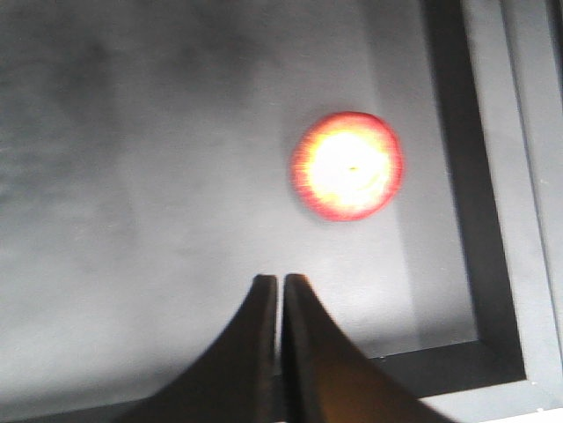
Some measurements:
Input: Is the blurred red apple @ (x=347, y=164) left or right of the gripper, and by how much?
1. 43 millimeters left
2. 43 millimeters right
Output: 2.
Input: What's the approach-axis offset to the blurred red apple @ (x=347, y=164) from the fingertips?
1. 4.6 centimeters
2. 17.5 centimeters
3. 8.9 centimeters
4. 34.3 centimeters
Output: 2.
